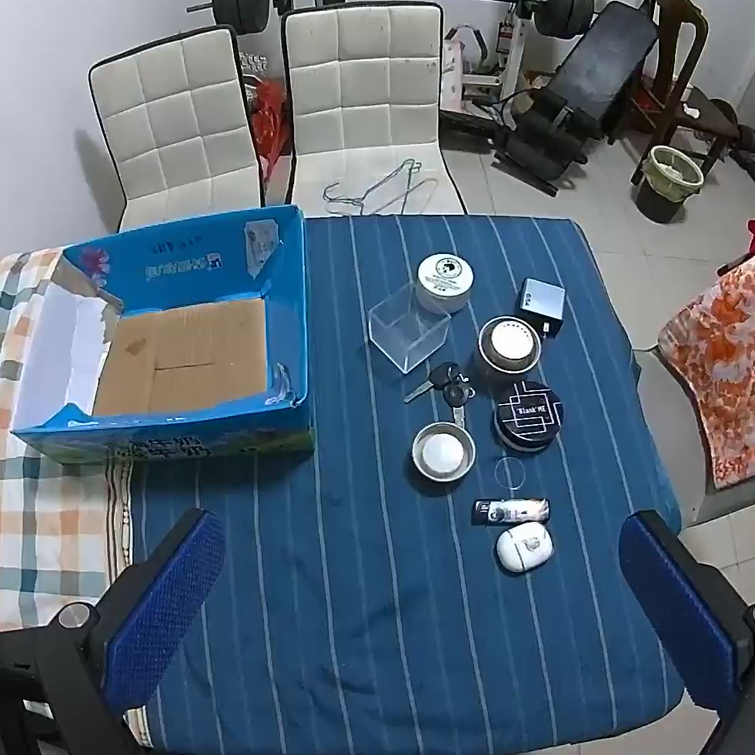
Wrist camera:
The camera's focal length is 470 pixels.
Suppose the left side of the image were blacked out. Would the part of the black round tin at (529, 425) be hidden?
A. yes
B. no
B
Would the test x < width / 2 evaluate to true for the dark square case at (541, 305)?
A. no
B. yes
A
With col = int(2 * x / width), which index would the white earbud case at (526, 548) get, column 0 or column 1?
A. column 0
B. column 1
B
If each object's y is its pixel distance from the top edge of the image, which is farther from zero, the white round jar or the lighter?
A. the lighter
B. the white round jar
A
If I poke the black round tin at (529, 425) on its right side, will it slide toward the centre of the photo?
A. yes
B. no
A
